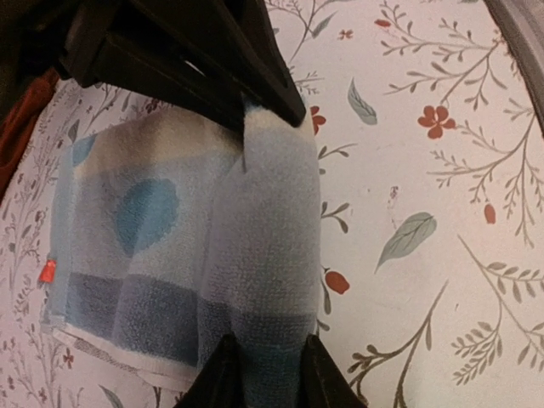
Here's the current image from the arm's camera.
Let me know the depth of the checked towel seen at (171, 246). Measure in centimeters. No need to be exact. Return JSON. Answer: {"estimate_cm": 12}
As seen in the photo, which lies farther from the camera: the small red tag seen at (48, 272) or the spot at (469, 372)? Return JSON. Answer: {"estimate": "small red tag seen at (48, 272)"}
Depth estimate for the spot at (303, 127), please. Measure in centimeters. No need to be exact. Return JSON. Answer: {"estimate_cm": 12}
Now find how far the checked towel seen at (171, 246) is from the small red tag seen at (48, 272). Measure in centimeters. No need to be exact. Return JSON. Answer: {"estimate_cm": 13}
